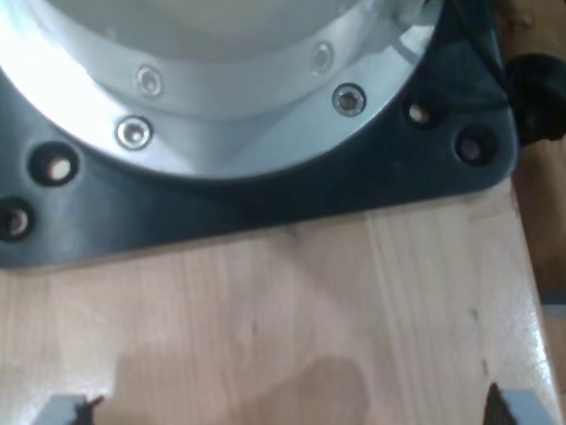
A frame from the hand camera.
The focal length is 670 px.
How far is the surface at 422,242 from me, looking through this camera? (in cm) Maybe 18.5 cm.
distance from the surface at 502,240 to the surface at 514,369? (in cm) ~3.5 cm
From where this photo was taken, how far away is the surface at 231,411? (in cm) The depth is 17.6 cm.
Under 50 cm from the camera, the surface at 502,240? yep
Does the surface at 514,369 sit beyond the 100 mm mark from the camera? yep
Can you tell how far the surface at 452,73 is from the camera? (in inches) Somewhere near 6.9 in.
